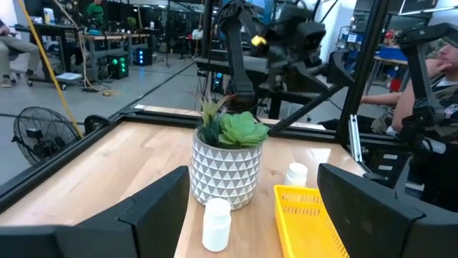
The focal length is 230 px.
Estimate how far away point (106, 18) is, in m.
3.992
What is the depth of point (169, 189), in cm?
8.0
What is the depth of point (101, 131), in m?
0.650
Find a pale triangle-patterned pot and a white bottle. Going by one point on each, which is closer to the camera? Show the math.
Pale triangle-patterned pot: pixel (225, 168), depth ~ 38.9 cm
White bottle: pixel (217, 216), depth ~ 32.2 cm
Compare the depths: 32.2 < 38.9
Closer to the camera: white bottle
